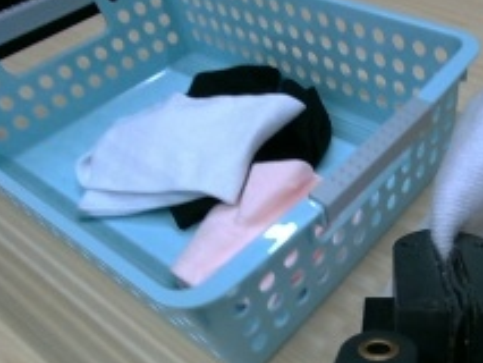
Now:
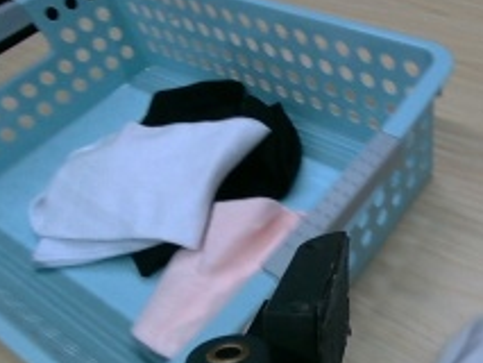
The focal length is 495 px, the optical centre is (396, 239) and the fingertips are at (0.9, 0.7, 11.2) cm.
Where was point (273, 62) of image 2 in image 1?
[311, 49]
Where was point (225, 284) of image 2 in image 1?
[259, 234]
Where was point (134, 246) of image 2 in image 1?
[176, 199]
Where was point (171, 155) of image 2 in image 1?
[214, 121]
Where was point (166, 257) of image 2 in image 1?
[204, 211]
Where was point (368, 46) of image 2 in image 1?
[403, 34]
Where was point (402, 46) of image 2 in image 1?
[435, 34]
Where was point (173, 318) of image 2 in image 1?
[210, 260]
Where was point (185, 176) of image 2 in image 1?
[227, 139]
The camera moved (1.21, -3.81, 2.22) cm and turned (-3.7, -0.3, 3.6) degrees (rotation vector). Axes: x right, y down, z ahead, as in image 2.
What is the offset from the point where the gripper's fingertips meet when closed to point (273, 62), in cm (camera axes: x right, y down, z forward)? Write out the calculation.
In image 1: (311, 49)
Lens distortion: small
Corrected for the turn = (311, 49) rotated by (3.7, 0.3, -3.6) degrees = (298, 17)
Disparity in y = 17 − 62 = -45 px
Pixels from centre = 17 − 239 = -222 px
Depth = (focal length × move down − pixels from centre × move ahead) ÷ disparity = (495 × (-3.81) − (-222) × 2.22) ÷ (-45) = (-1885.95 − (-492.84)) ÷ (-45) = -1393.11 ÷ (-45) = 31.0 cm
Right of the camera = (x − centre x) × depth ÷ focal length = (273 − 396) × 31.0 ÷ 495 = -7.7 cm
Down from the camera = (y − centre y) × depth ÷ focal length = (62 − 239) × 31.0 ÷ 495 = -11.1 cm
From the fingertips = (right, down, depth) − fingertips = (-7.7, -11.1, 31.0) − (0.9, 0.7, 11.2) = (-8.6, -11.8, 19.8) cm
Between the fingers? no
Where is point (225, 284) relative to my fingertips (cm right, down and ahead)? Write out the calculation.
In image 1: (259, 234)
Lens distortion: small
Corrected for the turn = (259, 234) rotated by (3.7, 0.3, -3.6) degrees = (260, 211)
Disparity in y = 211 − 284 = -73 px
Pixels from centre = 211 − 239 = -28 px
Depth = (focal length × move down − pixels from centre × move ahead) ÷ disparity = (495 × (-3.81) − (-28) × 2.22) ÷ (-73) = (-1885.95 − (-62.16)) ÷ (-73) = -1823.79 ÷ (-73) = 25.0 cm
Right of the camera = (x − centre x) × depth ÷ focal length = (225 − 396) × 25.0 ÷ 495 = -8.6 cm
Down from the camera = (y − centre y) × depth ÷ focal length = (284 − 239) × 25.0 ÷ 495 = 2.3 cm
From the fingertips = (right, down, depth) − fingertips = (-8.6, 2.3, 25.0) − (0.9, 0.7, 11.2) = (-9.5, 1.6, 13.8) cm
Between the fingers? no
